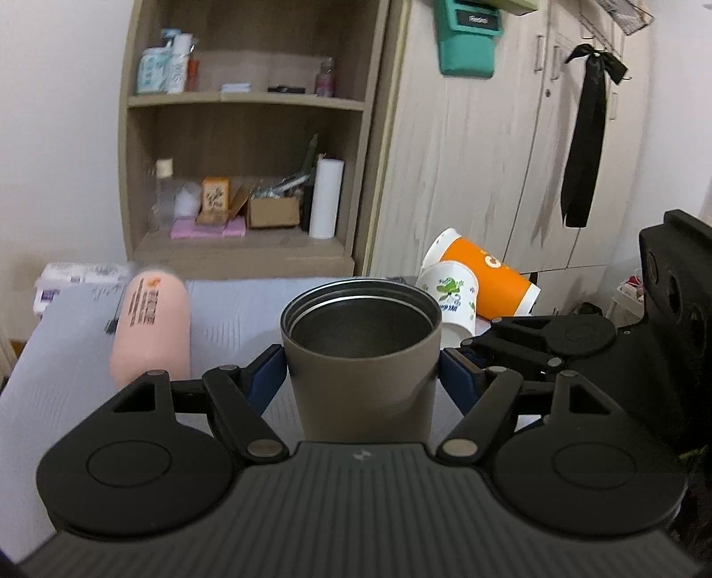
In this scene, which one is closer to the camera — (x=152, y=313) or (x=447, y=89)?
(x=152, y=313)

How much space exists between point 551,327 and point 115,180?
1048 millimetres

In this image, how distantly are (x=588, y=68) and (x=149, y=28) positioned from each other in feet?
3.176

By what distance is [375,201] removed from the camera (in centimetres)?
63.7

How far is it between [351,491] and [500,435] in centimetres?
4.0

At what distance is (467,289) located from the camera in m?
0.305

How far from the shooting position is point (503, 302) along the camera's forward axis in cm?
34.3

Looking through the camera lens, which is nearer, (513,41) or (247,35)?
(513,41)

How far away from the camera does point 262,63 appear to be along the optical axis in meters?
0.703

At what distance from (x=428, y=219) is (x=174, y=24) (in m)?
0.811

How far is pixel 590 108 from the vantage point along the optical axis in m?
0.568

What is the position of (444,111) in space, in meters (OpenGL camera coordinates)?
(0.166, 0.317, -0.582)

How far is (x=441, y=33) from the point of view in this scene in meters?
0.488

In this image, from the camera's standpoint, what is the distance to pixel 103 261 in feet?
2.716

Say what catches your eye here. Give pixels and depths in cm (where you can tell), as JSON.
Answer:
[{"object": "white printed paper cup", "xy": [450, 298], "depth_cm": 28.9}, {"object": "taupe metal cup", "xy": [362, 356]}, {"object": "orange paper cup", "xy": [485, 276], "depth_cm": 35.2}, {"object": "pale table", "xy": [67, 400]}, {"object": "pink bottle", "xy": [151, 329], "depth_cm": 18.6}]

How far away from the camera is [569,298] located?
110.0cm

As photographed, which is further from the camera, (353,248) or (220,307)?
(353,248)

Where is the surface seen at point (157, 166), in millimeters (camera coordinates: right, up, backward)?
(-451, 240, -614)
